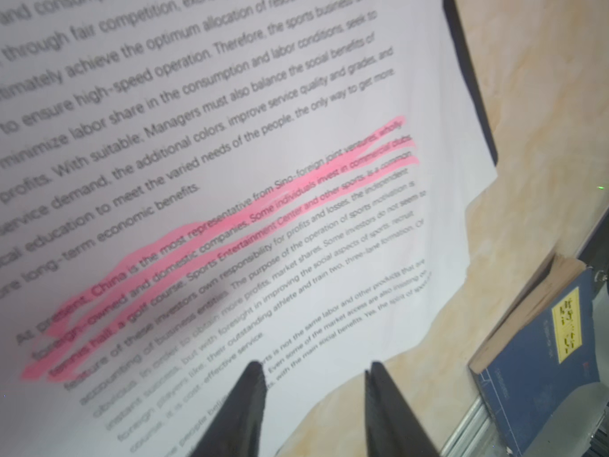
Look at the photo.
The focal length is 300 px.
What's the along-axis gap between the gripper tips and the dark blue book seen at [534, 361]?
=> Approximately 11.9 cm
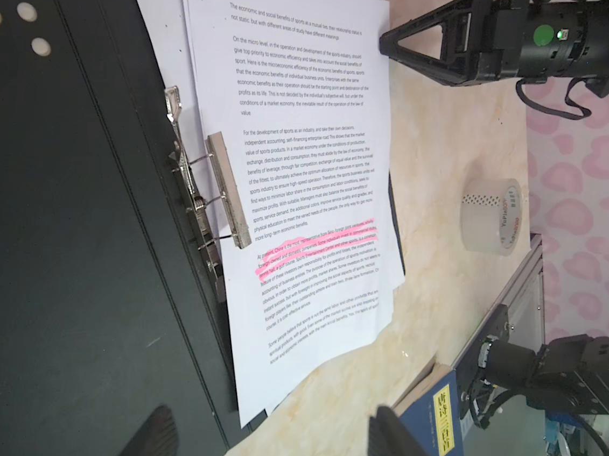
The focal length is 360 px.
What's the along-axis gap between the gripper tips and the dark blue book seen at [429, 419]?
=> Approximately 23.0 cm
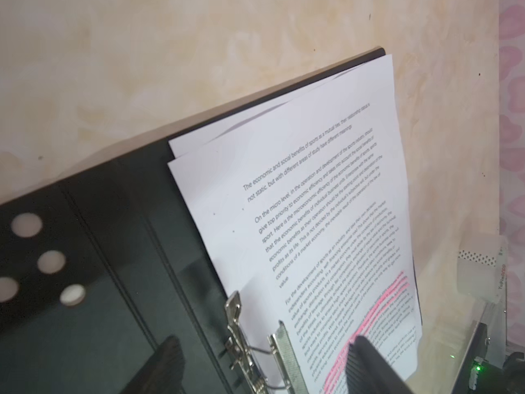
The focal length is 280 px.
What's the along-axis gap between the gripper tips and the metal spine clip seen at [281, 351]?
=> Approximately 4.4 cm
